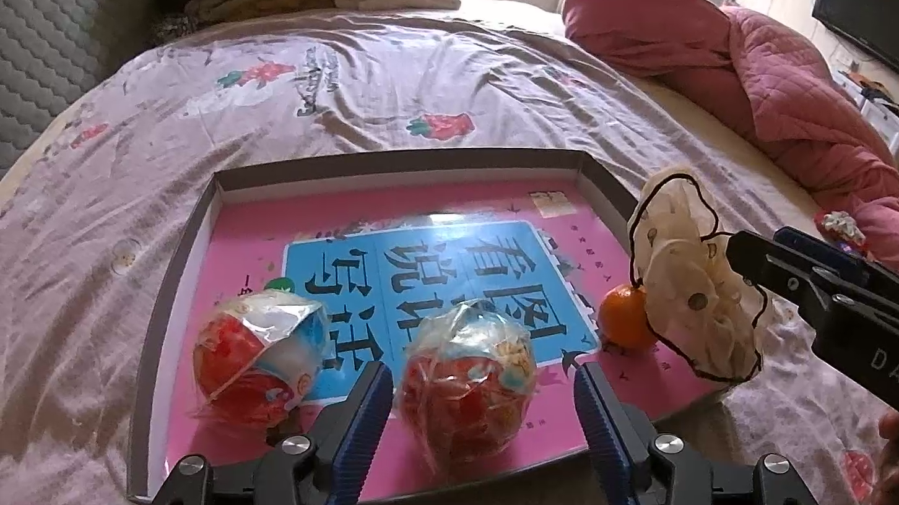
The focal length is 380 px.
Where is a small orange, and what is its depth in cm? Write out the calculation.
Position in the image: (623, 317)
Endpoints: (614, 287), (632, 351)
Size in pixels = sqrt((632 - 614)^2 + (351 - 287)^2) = 66 px
Physical size ≈ 3.5 cm
Distance = focal length * physical size / size in pixels = 380 * 3.5 / 66 = 20.2 cm
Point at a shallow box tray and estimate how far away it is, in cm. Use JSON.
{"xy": [184, 255], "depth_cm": 17.1}
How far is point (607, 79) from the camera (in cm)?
54.6
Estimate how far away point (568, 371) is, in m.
0.19
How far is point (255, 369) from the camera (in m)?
0.11
